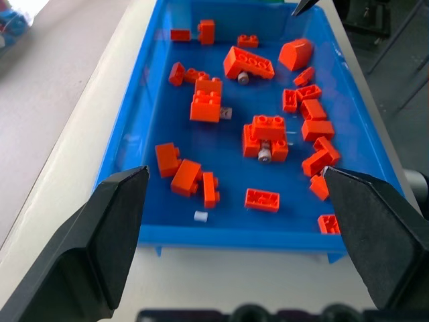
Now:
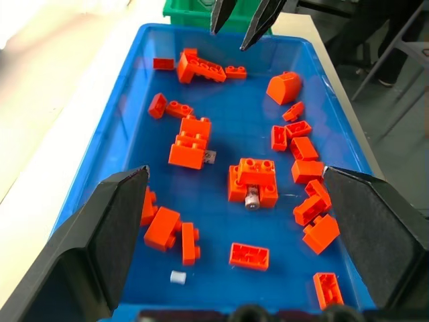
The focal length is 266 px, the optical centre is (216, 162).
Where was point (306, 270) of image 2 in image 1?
[312, 213]
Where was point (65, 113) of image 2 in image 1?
[93, 82]
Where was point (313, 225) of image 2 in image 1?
[319, 175]
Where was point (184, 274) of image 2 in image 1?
[205, 214]
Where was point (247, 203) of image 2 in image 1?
[260, 157]
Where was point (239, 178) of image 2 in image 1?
[253, 134]
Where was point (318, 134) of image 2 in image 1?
[327, 96]
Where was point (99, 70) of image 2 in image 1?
[120, 42]
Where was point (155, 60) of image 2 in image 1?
[172, 31]
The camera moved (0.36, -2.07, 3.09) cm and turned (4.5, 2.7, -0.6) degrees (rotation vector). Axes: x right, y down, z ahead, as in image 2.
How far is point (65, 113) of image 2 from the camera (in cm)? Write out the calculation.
Match in image 1: (93, 82)
Lens distortion: small
Without the rotation = (93, 82) rotated by (-4.5, -2.7, 0.6) degrees = (81, 101)
Shift in x = 81 − 65 = 16 px
Pixels from centre = 81 − 216 = -135 px
Depth = (focal length × move right − pixels from centre × move ahead) ÷ shift = (266 × 0.36 − (-135) × 3.09) ÷ 16 = (95.76 − (-417.15)) ÷ 16 = 512.91 ÷ 16 = 32.1 cm
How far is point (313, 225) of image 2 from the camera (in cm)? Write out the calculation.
Match in image 1: (319, 175)
Lens distortion: small
Without the rotation = (319, 175) rotated by (-4.5, -2.7, 0.6) degrees = (305, 197)
Shift in y = 197 − 225 = -28 px
Pixels from centre = 197 − 162 = 35 px
Depth = (focal length × move down − pixels from centre × move ahead) ÷ shift = (266 × (-2.07) − 35 × 3.09) ÷ (-28) = (-550.62 − 108.15) ÷ (-28) = -658.77 ÷ (-28) = 23.5 cm
